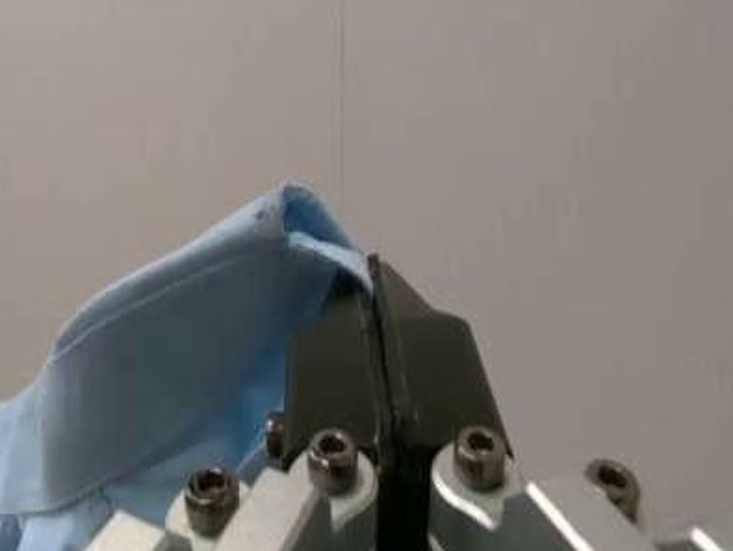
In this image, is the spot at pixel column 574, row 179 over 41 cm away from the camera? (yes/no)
yes

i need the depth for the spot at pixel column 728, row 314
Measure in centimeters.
Close to 52.5 cm.

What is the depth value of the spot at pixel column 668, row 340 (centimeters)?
Close to 54.4 cm.

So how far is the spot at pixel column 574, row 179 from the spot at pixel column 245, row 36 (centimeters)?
About 38.0 cm, straight-line.

